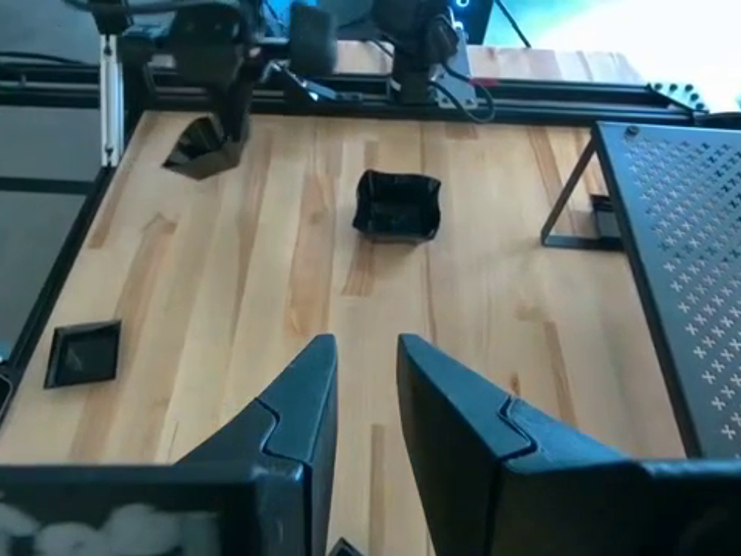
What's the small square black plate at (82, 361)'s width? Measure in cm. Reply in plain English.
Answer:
The span of the small square black plate at (82, 361) from edge to edge is 6.0 cm.
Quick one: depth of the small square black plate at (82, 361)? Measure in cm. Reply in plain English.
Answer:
The small square black plate at (82, 361) lies at roughly 46.0 cm from the camera.
